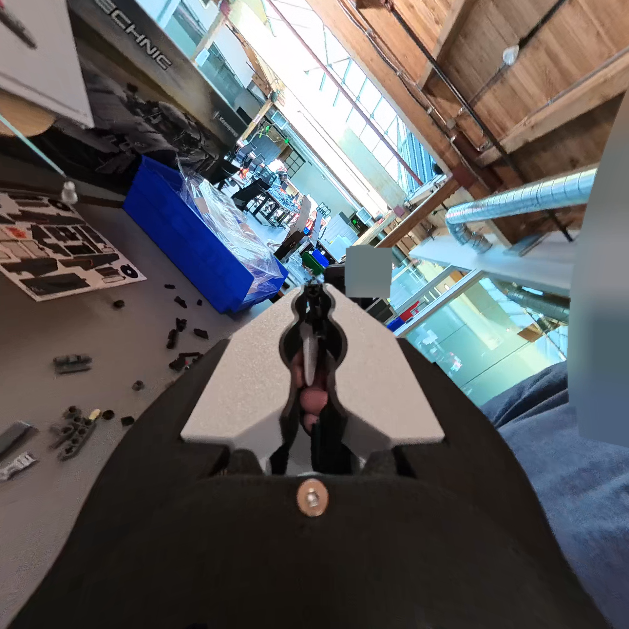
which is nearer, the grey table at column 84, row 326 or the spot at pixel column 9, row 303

The spot at pixel column 9, row 303.

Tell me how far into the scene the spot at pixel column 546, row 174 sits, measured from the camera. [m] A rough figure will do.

3.18 m.

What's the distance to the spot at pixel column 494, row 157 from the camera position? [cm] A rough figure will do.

323 cm.

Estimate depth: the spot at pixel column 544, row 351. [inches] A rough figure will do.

128 in.

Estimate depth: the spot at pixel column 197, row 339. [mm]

392 mm.

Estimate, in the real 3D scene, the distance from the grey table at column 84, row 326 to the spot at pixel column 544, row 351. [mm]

4311 mm.

